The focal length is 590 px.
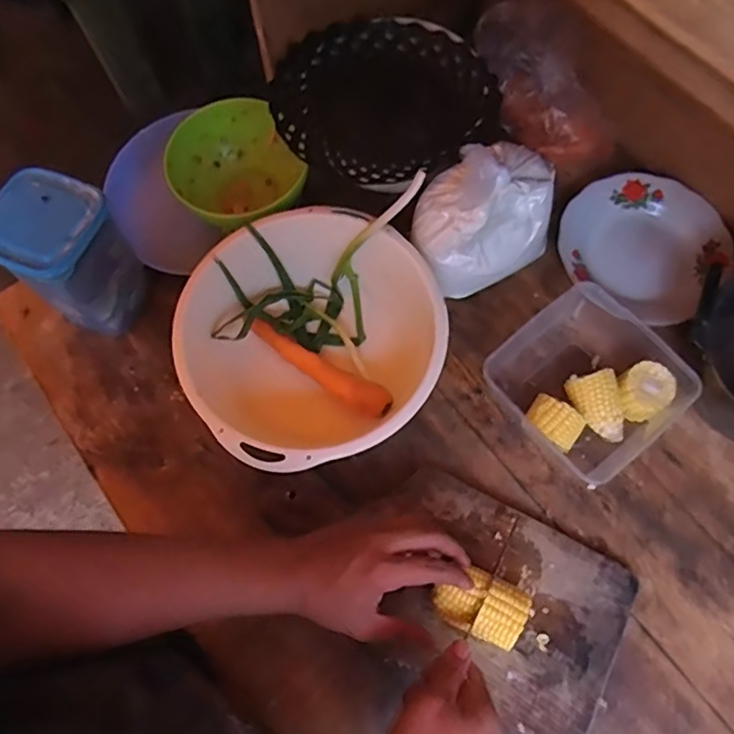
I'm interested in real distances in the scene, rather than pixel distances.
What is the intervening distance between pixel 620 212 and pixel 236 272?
43.2cm

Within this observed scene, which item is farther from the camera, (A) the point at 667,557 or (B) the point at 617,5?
(A) the point at 667,557

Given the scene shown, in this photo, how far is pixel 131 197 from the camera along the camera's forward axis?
0.67 metres

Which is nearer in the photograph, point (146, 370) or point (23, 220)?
point (23, 220)

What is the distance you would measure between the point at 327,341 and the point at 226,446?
17.3cm

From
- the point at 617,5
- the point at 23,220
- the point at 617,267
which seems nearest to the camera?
the point at 617,5

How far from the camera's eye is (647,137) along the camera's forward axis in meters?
0.64

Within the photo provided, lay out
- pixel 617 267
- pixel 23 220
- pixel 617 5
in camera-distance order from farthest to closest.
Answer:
pixel 617 267, pixel 23 220, pixel 617 5

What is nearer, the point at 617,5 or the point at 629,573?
the point at 617,5

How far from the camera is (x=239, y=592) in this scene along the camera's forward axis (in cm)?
42.2

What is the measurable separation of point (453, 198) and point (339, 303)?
17.9 cm

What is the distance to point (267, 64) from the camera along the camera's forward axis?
0.62 metres

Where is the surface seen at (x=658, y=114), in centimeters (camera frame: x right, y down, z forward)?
(30.7, -26.5, 61.6)

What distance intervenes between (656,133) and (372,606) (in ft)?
1.84

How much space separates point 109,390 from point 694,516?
0.60 meters

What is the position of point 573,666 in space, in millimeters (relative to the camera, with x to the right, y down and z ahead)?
(180, 260, 510)

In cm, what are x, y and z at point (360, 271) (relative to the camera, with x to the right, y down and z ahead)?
(-0.7, -10.1, 61.8)

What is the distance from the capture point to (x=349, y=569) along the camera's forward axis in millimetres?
457

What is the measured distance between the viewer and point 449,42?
0.64m

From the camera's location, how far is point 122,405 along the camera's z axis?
0.61 meters

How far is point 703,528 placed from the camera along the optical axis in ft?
1.83

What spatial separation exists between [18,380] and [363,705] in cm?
130.3

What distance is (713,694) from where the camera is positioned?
1.663 feet
